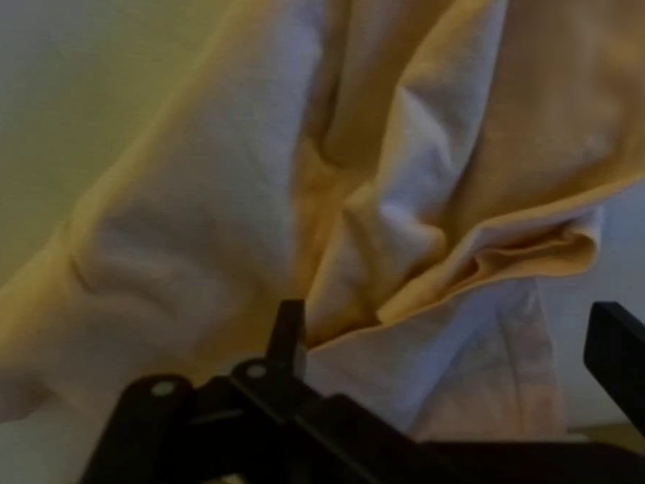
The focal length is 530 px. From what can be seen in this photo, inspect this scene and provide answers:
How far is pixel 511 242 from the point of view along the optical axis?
0.179 metres

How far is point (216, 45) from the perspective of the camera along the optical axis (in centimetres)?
16.5

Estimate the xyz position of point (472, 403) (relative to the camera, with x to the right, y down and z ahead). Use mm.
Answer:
(75, 80, 257)

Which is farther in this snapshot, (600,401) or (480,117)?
(600,401)

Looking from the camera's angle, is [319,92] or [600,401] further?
[600,401]

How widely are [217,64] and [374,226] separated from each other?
2.79 inches

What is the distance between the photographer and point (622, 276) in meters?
0.216

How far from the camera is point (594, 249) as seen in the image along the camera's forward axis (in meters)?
0.169

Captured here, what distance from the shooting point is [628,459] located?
8.9cm

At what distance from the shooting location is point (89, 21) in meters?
0.195

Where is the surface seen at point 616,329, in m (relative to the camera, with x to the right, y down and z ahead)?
(0.080, 0.024, 0.138)

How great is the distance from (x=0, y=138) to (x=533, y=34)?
0.210 m

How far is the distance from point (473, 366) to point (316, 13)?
170mm

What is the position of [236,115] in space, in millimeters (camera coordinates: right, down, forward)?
(-27, -40, 167)

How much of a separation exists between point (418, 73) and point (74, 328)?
0.153 metres

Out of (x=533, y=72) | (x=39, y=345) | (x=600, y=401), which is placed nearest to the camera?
(x=533, y=72)

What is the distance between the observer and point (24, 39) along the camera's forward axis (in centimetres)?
20.2

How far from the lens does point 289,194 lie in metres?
0.180

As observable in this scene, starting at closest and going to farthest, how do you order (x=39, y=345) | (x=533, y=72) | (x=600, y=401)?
(x=533, y=72), (x=39, y=345), (x=600, y=401)

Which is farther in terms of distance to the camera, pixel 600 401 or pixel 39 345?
pixel 600 401

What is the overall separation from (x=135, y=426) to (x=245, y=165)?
96 millimetres

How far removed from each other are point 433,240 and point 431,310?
26mm

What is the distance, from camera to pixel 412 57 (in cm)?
16.8
